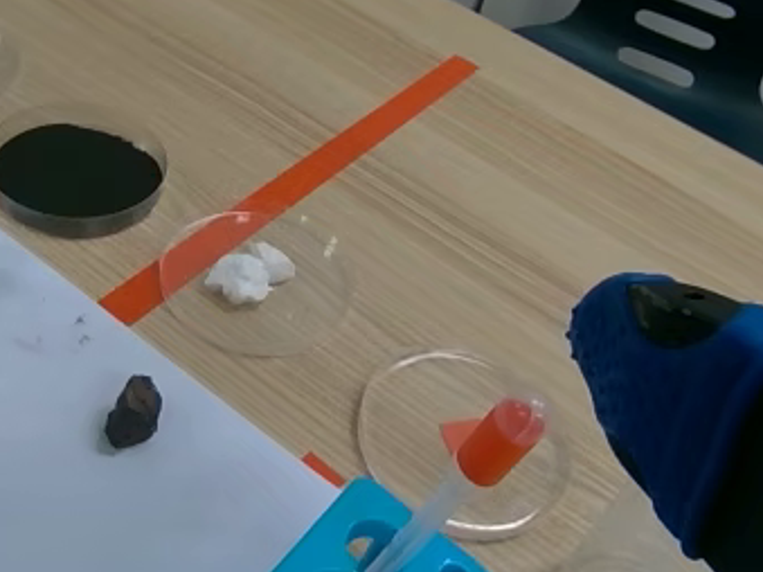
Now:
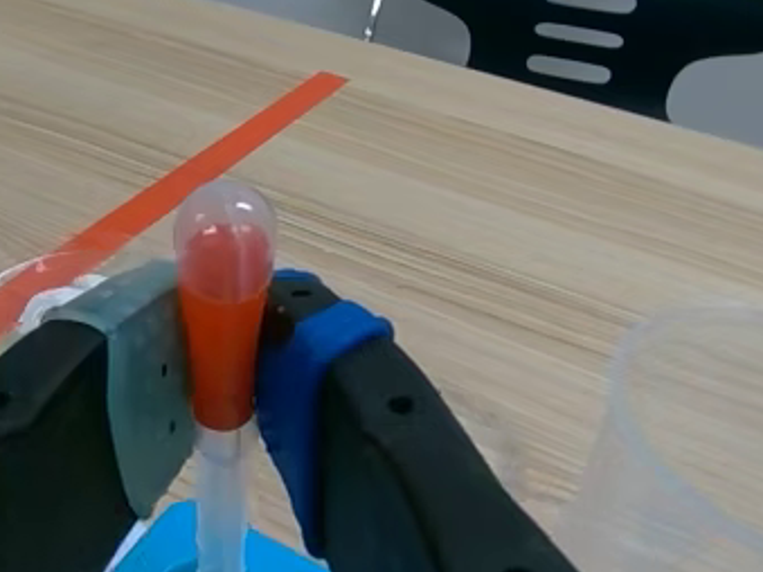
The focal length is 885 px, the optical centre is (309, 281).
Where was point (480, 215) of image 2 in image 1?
[571, 228]
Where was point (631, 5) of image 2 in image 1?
out of view
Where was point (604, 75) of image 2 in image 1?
[708, 42]
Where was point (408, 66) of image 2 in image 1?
[532, 60]
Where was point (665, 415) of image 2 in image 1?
hidden
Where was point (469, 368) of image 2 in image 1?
[540, 368]
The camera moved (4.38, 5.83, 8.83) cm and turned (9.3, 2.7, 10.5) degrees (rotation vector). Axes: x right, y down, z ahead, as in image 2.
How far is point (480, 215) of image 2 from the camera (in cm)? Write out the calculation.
Same point in image 1: (571, 228)
Lens distortion: small
Without the rotation = (571, 228) rotated by (-9.3, -2.7, -10.5) degrees = (525, 328)
Disparity in y = 328 - 215 = 113 px
Pixels from centre = 328 - 281 = 47 px
Depth = (focal length · move down - pixels from centre · move ahead) / disparity = (885 · 5.83 - 47 · 8.83) / 113 = (5159.55 - 415.01) / 113 = 4744.54 / 113 = 42.0 cm
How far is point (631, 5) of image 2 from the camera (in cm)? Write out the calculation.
Same point in image 1: out of view, so can't triangulate
Depth by eye ≈ 109.8 cm
